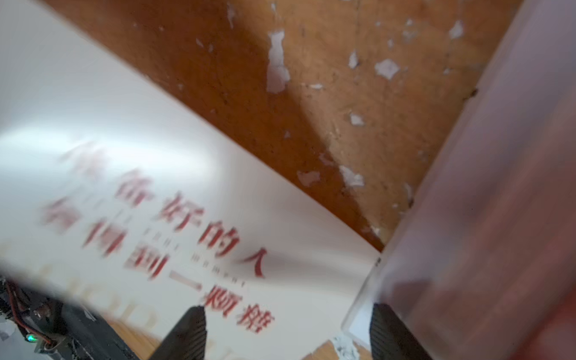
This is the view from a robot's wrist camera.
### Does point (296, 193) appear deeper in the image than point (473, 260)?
yes

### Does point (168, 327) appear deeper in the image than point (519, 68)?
yes

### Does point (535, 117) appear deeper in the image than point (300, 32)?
no

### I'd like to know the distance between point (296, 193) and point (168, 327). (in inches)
3.5

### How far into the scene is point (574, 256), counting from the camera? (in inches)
2.9

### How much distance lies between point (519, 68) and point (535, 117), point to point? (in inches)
0.5

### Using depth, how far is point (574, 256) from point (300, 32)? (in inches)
3.7

